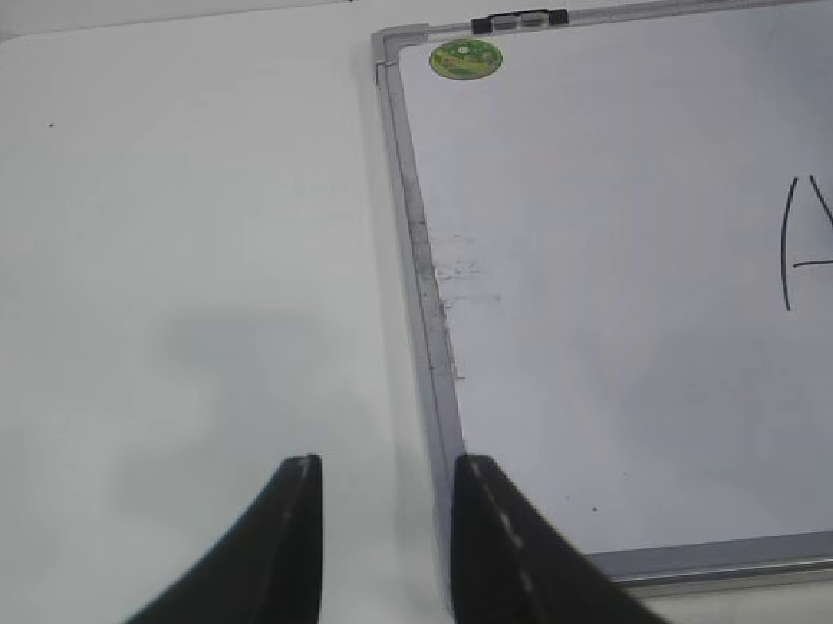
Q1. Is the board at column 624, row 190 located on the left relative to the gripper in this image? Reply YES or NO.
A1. NO.

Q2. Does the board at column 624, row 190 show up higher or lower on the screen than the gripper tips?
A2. Higher.

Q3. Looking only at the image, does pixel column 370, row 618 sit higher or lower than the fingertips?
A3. Lower.

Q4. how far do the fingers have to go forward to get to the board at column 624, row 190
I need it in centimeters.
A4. 34.5 centimeters.

